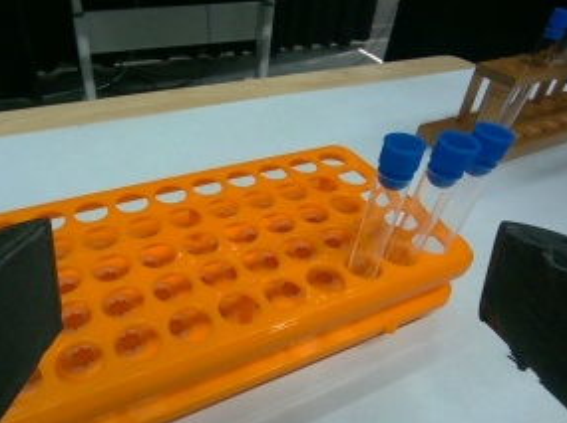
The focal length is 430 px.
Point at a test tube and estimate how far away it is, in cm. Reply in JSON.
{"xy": [402, 149], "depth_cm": 16.7}
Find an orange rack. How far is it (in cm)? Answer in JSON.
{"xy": [215, 298], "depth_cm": 18.9}
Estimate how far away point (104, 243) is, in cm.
21.8
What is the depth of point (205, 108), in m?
0.449
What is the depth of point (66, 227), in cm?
22.3
